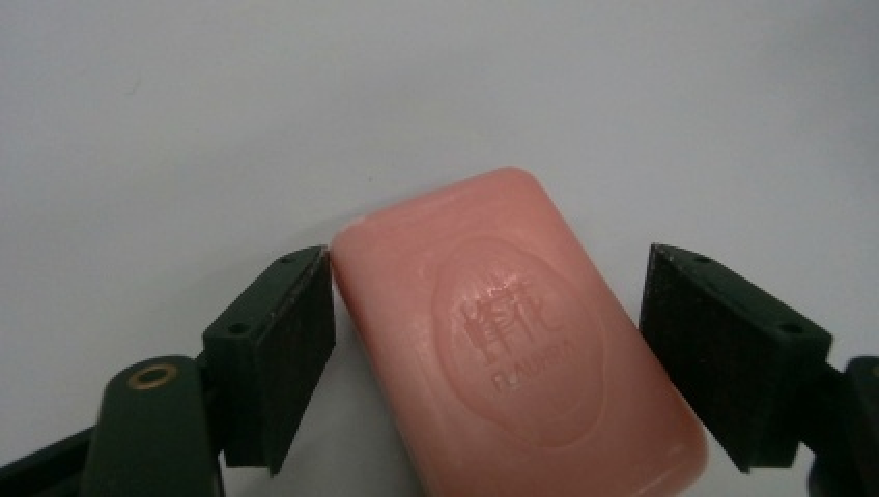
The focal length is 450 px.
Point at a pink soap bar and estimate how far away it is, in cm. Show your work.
Location: (542, 411)
Opposite edges: (393, 409), (622, 311)
Span in the image = √((622 − 393)² + (409 − 311)²) = 249 px
True span ≈ 4.9 cm
Distance = focal length × true span / span in the image = 450 × 4.9 / 249 = 8.9 cm
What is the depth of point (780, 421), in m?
0.06
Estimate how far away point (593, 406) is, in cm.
8.2
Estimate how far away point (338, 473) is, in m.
0.10
